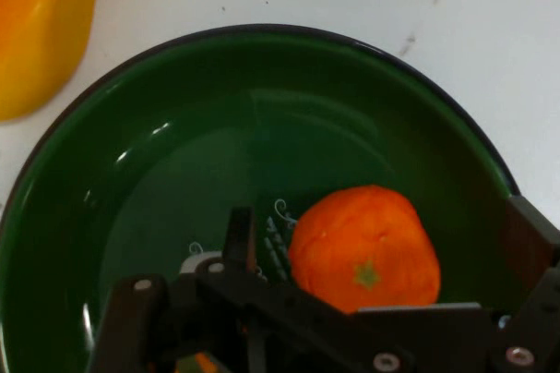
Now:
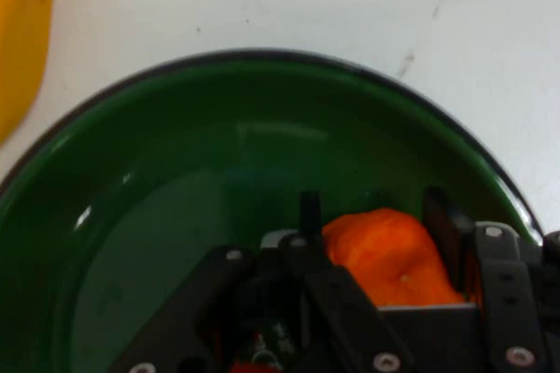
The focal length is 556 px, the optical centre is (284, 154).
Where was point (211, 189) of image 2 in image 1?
[226, 148]
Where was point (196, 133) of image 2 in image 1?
[216, 98]
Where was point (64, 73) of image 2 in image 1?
[105, 42]
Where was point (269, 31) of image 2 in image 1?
[285, 11]
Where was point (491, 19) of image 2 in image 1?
[487, 7]
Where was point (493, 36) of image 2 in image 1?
[488, 22]
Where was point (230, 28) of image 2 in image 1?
[250, 7]
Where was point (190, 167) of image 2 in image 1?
[209, 128]
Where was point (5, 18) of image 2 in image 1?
out of view
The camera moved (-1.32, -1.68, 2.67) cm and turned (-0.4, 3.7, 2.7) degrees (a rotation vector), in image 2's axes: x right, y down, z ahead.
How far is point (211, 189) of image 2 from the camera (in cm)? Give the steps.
In image 1: (226, 148)
Lens distortion: small
Without the rotation = (226, 148) rotated by (0.4, -3.7, -2.7) degrees = (189, 148)
Shift in y = 148 - 189 = -41 px
Pixels from centre = 148 - 154 = -6 px
Depth = (focal length × move down - pixels from centre × move ahead) / shift = (556 × (-1.68) - (-6) × 2.67) / (-41) = (-934.08 - (-16.02)) / (-41) = -918.06 / (-41) = 22.4 cm
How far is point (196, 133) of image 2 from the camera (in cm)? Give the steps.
In image 1: (216, 98)
Lens distortion: small
Without the rotation = (216, 98) rotated by (0.4, -3.7, -2.7) degrees = (176, 98)
Shift in y = 98 - 133 = -35 px
Pixels from centre = 98 - 154 = -56 px
Depth = (focal length × move down - pixels from centre × move ahead) / shift = (556 × (-1.68) - (-56) × 2.67) / (-35) = (-934.08 - (-149.52)) / (-35) = -784.56 / (-35) = 22.4 cm
